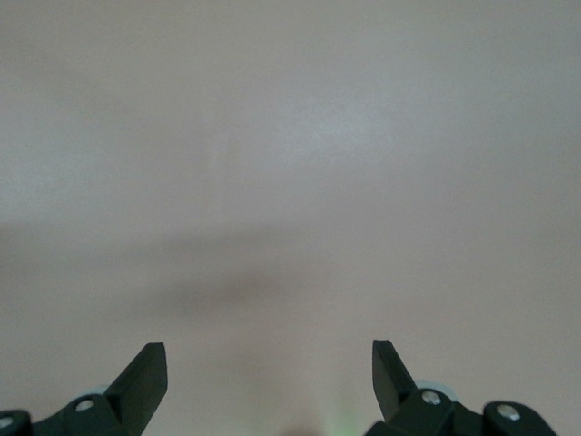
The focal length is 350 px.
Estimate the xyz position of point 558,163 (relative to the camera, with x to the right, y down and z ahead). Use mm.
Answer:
(487, -101, 637)

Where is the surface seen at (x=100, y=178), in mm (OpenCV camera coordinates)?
(-351, -75, 637)

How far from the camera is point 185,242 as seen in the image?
0.654m

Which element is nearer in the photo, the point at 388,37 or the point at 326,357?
the point at 388,37

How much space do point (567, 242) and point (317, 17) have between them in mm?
621

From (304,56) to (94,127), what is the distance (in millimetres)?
394

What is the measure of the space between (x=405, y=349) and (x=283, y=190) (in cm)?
39.0

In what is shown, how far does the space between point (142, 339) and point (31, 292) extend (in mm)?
227

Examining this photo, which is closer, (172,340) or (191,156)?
(191,156)

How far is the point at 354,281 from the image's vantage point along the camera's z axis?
665mm

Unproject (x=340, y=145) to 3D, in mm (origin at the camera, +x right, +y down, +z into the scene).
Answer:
(86, -132, 631)

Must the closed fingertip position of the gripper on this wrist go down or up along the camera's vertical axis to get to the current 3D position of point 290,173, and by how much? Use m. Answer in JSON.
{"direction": "up", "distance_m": 0.144}

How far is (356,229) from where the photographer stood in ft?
2.139

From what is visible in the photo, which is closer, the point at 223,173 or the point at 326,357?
the point at 223,173

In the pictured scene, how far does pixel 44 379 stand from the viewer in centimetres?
69.1

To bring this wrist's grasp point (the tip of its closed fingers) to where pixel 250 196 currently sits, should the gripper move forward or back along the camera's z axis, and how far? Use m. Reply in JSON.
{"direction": "forward", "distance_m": 0.479}

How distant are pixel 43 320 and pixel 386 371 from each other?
76.5 centimetres

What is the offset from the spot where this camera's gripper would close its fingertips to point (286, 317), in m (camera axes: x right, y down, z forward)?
(-0.001, 0.129, 0.511)

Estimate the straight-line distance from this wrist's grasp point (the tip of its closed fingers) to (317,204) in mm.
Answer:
493

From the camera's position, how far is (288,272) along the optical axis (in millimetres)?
663

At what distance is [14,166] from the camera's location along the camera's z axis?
63.3 centimetres

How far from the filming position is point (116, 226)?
649 mm

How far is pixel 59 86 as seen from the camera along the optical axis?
2.016 ft

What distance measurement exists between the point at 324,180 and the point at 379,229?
136 mm

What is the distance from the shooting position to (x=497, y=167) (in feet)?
2.092
